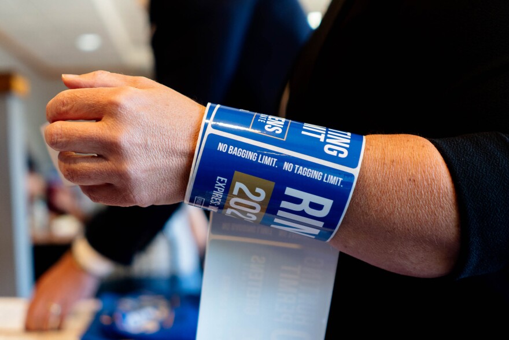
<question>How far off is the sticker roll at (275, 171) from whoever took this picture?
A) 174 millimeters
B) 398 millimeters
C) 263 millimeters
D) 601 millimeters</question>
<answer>C</answer>
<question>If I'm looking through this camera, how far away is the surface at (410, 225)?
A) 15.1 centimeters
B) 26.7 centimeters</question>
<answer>B</answer>
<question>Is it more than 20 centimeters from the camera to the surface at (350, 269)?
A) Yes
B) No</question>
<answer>A</answer>
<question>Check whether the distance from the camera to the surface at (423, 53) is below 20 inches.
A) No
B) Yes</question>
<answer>B</answer>
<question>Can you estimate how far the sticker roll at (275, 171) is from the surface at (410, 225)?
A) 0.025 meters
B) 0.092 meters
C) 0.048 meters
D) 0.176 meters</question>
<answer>B</answer>
